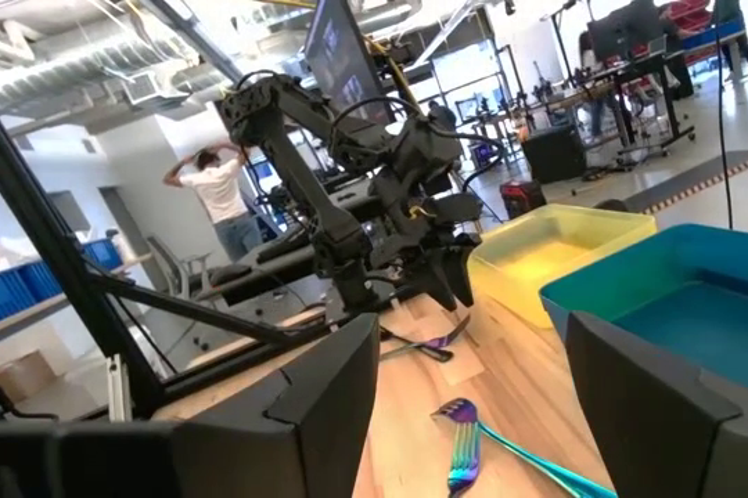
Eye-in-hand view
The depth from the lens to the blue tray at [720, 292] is 18 in.
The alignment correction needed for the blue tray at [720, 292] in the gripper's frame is 11 in to the right and 5 in down.
